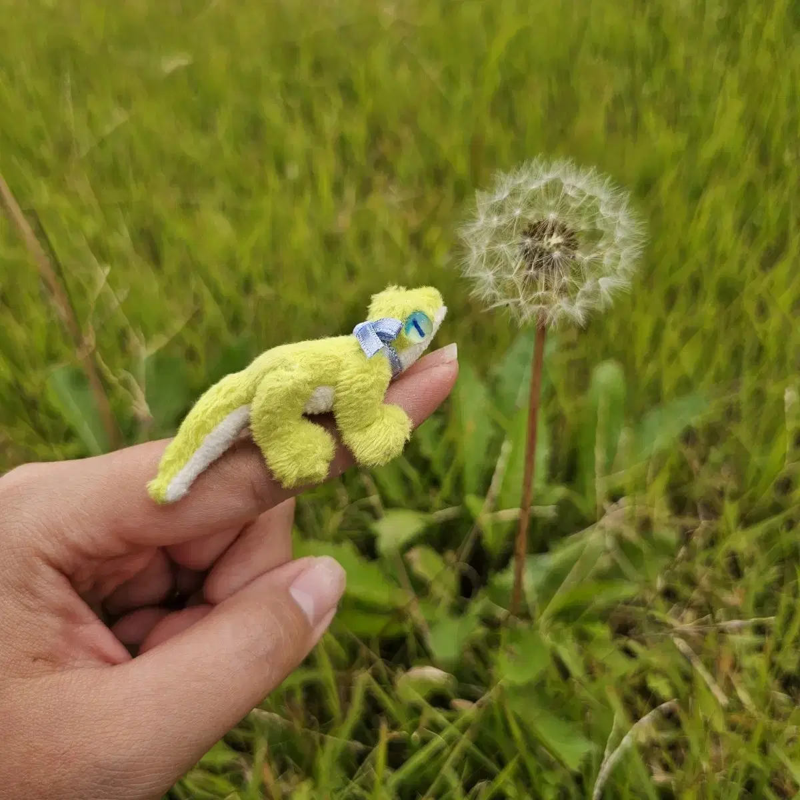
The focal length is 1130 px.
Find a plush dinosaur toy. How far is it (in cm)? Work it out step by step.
Position in the image: (311, 395)
Edges: (147, 488), (445, 313)
Size in the image = sqrt((445 - 147)^2 + (488 - 313)^2) = 346 px
True size: about 7.1 cm
Distance = focal length * true size / size in the image = 1130 * 7.1 / 346 = 23.2 cm
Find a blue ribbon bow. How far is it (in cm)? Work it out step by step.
Position in the image: (380, 340)
Edges: (367, 323), (401, 371)
Size in the image = sqrt((401 - 367)^2 + (371 - 323)^2) = 59 px
True size: about 1.2 cm
Distance = focal length * true size / size in the image = 1130 * 1.2 / 59 = 23.0 cm
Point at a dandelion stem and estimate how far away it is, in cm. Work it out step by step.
Position in the image: (528, 468)
Edges: (513, 615), (540, 321)
Size in the image = sqrt((540 - 513)^2 + (615 - 321)^2) = 295 px
True size: about 6.8 cm
Distance = focal length * true size / size in the image = 1130 * 6.8 / 295 = 26.0 cm
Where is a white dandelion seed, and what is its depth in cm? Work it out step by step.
Position in the image: (551, 243)
Edges: (463, 261), (643, 225)
Size in the image = sqrt((643 - 463)^2 + (261 - 225)^2) = 184 px
True size: about 4.2 cm
Distance = focal length * true size / size in the image = 1130 * 4.2 / 184 = 25.8 cm
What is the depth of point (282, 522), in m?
0.304
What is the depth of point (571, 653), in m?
0.287
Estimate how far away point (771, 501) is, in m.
0.318
